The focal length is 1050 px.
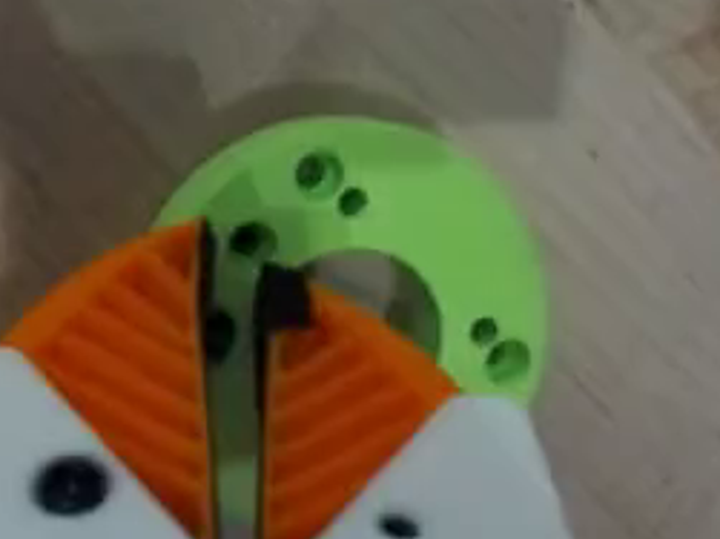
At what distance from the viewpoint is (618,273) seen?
0.819 feet

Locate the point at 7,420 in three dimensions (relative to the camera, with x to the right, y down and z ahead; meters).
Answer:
(-0.043, 0.019, 0.125)

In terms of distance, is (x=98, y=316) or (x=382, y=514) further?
(x=98, y=316)

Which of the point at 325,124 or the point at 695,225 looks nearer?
the point at 325,124

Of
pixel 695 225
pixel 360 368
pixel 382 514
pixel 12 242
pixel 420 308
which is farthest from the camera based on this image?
pixel 695 225

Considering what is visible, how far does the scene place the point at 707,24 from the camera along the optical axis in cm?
24.5

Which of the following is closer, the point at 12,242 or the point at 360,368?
the point at 360,368

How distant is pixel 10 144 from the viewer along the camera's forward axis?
20.2cm

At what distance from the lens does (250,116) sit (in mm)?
216

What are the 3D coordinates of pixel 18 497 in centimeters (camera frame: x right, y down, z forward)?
(-3.8, 2.5, 11.4)

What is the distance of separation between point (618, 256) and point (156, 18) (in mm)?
118

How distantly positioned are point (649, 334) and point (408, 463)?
0.14 m

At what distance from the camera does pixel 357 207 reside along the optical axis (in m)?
0.22

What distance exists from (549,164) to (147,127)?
0.09 m

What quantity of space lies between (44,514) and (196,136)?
0.376 feet

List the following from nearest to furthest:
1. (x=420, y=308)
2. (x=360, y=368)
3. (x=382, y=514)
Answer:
1. (x=382, y=514)
2. (x=360, y=368)
3. (x=420, y=308)

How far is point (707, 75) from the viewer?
0.25m

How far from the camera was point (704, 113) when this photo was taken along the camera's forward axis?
9.79 inches

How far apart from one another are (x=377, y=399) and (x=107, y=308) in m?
0.04

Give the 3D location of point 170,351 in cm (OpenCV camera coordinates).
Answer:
(-2.8, 1.2, 15.3)

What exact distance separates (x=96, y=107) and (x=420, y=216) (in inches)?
2.75

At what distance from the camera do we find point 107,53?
0.20m

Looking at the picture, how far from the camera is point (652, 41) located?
0.792 ft
